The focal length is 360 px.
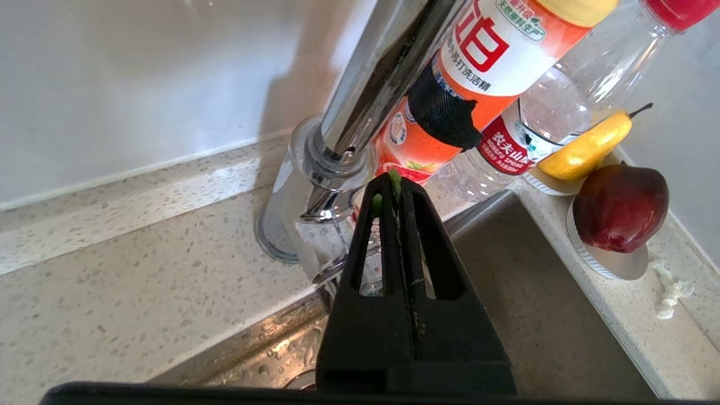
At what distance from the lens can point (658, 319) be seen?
15.15 inches

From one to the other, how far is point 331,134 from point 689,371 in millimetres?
452

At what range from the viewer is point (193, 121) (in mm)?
188

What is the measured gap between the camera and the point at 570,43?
0.558 ft

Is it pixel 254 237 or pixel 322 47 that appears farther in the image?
pixel 254 237

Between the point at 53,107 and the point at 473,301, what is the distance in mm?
168

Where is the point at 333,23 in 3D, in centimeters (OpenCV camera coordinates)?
(-1.5, -9.4, 18.8)

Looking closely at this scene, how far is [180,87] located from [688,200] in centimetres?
50.2

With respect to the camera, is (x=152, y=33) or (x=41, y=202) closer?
(x=152, y=33)

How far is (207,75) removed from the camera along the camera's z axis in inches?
6.63

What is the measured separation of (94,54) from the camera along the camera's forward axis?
0.131m

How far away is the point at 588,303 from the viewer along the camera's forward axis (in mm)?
385

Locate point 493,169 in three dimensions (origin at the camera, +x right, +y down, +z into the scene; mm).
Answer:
(109, -29, 300)

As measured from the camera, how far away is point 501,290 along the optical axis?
1.575ft

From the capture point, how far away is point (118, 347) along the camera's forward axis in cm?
20.8

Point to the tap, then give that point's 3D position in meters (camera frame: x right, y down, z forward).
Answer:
(349, 112), at (-0.006, -0.038, 0.150)

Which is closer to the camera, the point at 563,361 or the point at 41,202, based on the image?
the point at 41,202

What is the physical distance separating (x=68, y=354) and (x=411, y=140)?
0.241m
